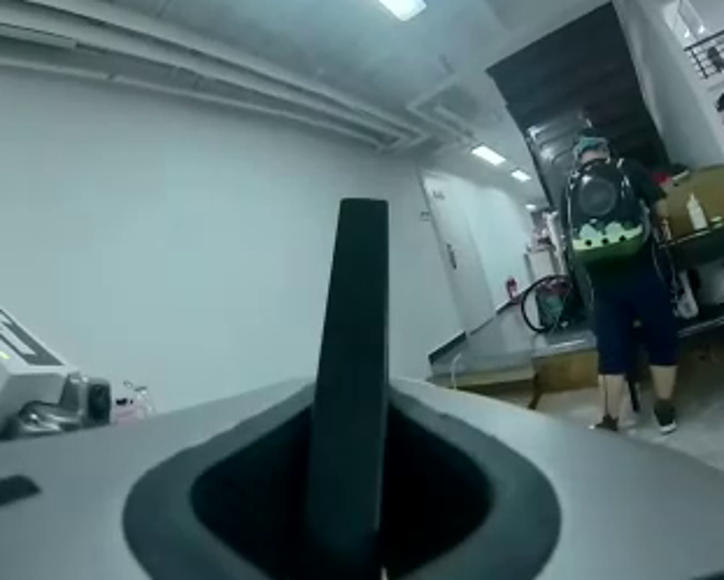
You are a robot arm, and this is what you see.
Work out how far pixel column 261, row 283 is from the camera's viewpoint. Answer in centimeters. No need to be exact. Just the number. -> 204
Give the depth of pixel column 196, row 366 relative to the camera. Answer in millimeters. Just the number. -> 1645
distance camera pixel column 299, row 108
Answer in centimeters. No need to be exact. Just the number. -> 243
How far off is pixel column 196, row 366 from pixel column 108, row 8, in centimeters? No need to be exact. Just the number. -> 176
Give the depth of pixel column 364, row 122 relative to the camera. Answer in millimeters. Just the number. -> 2784
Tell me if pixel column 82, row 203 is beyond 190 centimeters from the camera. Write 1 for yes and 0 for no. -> 0
